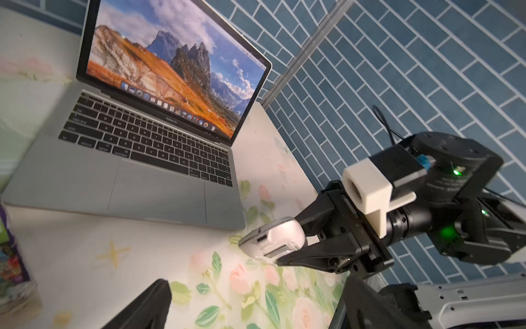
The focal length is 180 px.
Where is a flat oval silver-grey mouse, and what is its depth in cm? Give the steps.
Position in the image: (270, 239)
Opposite edges: (247, 255), (301, 226)
Size in the image = √((301 - 247)² + (255 - 226)²) = 61 px
Real size ≈ 6.2 cm
Distance from the camera = focal length · real size / size in the image = 180 · 6.2 / 61 = 18.3 cm
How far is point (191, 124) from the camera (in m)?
0.407
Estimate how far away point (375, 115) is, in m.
0.605
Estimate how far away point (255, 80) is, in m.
0.409
